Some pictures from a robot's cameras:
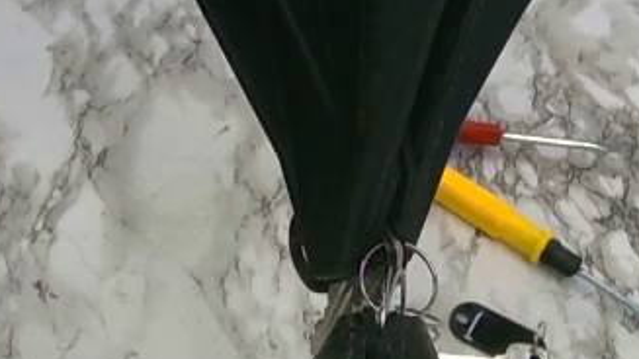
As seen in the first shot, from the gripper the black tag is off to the right.
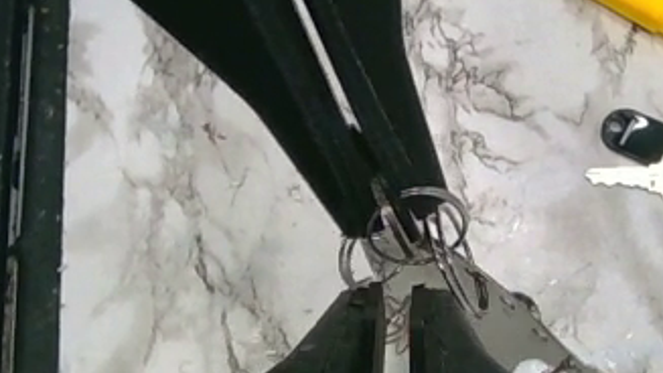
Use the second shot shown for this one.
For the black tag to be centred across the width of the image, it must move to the left.
